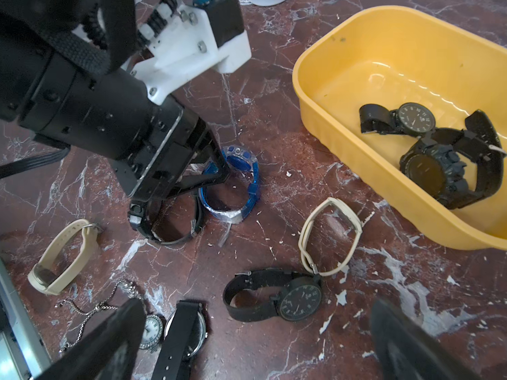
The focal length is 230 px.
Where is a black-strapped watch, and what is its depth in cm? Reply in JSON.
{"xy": [187, 328], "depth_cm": 20.1}
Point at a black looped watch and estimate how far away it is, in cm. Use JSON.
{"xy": [165, 226], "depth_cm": 26.5}
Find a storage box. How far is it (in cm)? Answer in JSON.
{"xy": [377, 36], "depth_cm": 28.4}
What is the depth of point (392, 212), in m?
0.231
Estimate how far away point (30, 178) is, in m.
0.329
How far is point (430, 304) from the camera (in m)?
0.195
